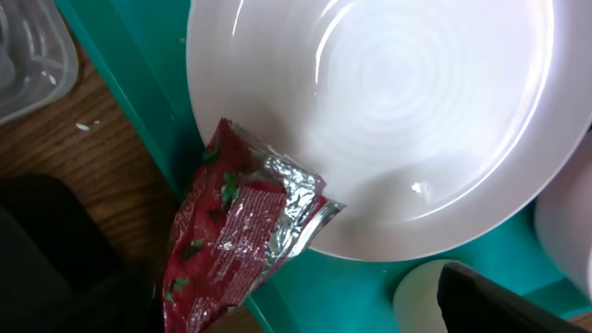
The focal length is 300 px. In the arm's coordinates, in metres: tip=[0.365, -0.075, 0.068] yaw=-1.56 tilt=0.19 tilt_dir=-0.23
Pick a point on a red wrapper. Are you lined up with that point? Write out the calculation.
Red wrapper: at (255, 211)
Where the gripper would land: (291, 228)
Offset right in the picture: about -0.014 m
Offset up in the picture: about 0.009 m
Picture right, in the arm's axes = (cos(yaw), sin(yaw)) = (cos(-1.56), sin(-1.56)) = (0.011, -1.000)
Picture up, in the arm's axes = (-sin(yaw), cos(yaw)) = (1.000, 0.011)
Move = offset right * picture right + offset up * picture up = -0.014 * (0.011, -1.000) + 0.009 * (1.000, 0.011) = (0.009, 0.014) m
Goal = tip + move = (0.365, -0.075) + (0.009, 0.014) = (0.374, -0.061) m
Length of the move = sqrt(0.009^2 + 0.014^2) = 0.017 m
Lined up (within 0.02 m)? 0.017 < 0.02, so yes
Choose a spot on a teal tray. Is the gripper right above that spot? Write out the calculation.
Teal tray: at (327, 294)
Where the gripper would land: (291, 228)
Offset right in the picture: about 0.025 m
Offset up in the picture: about -0.068 m
Picture right, in the arm's axes = (cos(yaw), sin(yaw)) = (cos(-1.56), sin(-1.56)) = (0.011, -1.000)
Picture up, in the arm's axes = (-sin(yaw), cos(yaw)) = (1.000, 0.011)
Move = offset right * picture right + offset up * picture up = 0.025 * (0.011, -1.000) + (-0.068) * (1.000, 0.011) = (-0.068, -0.026) m
Goal = tip + move = (0.365, -0.075) + (-0.068, -0.026) = (0.297, -0.101) m
Length of the move = sqrt((-0.068)^2 + (-0.026)^2) = 0.073 m
Lined up (within 0.02 m)? 0.073 >= 0.02, so no
